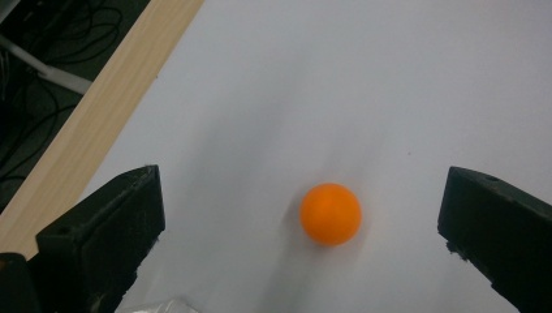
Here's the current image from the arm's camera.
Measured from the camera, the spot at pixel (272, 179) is 22.9 centimetres away.
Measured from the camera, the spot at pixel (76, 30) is 144.1 centimetres away.
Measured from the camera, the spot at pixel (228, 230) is 22.2 centimetres away.
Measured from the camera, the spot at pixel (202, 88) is 27.2 centimetres away.
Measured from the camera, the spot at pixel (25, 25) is 152.0 centimetres away.
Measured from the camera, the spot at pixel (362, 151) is 22.2 centimetres away.
